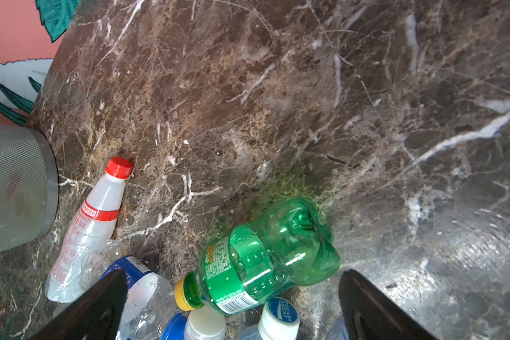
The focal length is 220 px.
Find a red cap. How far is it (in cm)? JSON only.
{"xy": [120, 166], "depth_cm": 28.5}
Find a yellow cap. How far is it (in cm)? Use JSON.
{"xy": [180, 294], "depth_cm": 21.2}
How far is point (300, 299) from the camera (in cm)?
20.4
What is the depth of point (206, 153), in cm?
25.0
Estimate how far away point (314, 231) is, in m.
0.158
